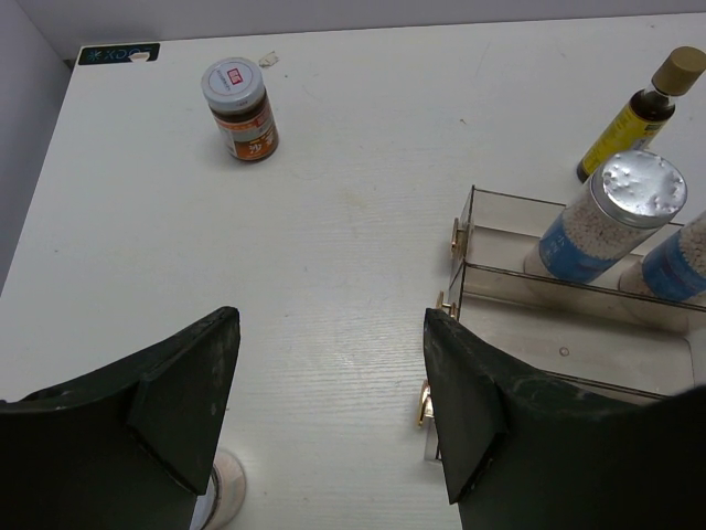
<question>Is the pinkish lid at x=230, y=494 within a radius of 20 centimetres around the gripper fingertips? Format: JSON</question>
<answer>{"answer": false}</answer>
